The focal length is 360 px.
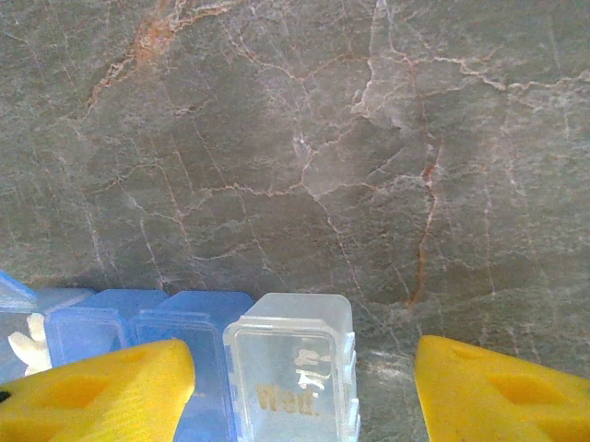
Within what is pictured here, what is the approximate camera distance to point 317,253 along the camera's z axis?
3.92 inches

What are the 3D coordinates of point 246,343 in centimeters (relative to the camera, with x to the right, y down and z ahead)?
(-1.2, 2.9, 8.3)

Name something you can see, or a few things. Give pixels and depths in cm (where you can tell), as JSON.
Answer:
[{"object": "clear end box", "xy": [290, 368]}, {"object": "blue boxes", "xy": [194, 322], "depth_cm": 9.1}]

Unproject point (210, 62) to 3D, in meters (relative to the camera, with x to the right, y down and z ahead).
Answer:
(-0.024, -0.043, 0.098)

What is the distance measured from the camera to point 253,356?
8.4cm

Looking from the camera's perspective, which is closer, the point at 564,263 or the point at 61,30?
the point at 564,263

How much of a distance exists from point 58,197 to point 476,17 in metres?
0.134

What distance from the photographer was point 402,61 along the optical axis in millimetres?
85

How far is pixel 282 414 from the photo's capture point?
8.7cm

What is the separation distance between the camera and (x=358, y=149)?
9.1 cm

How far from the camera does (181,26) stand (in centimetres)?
9.9

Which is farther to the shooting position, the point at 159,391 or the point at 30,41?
the point at 30,41

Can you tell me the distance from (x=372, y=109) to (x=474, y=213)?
1.39 inches

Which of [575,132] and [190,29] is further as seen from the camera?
[190,29]

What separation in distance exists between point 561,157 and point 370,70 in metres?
0.048

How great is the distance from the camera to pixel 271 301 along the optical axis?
0.095m

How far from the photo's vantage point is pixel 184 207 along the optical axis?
109 millimetres

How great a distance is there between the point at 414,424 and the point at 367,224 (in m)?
0.059
